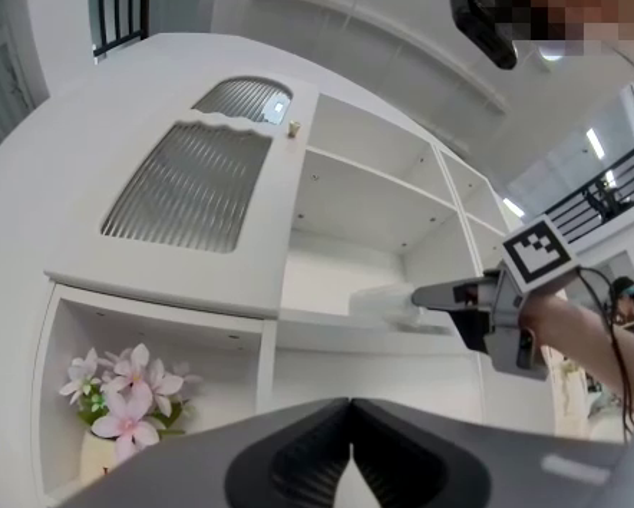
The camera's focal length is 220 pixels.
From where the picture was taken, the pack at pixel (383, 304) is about eleven inches away.
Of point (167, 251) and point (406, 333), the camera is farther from point (406, 333).
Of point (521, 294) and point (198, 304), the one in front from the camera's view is point (521, 294).
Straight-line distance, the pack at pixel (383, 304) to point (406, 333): two inches.
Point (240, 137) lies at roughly fourteen inches from the camera.
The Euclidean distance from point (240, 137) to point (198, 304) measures twelve inches.
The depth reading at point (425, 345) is fourteen inches.
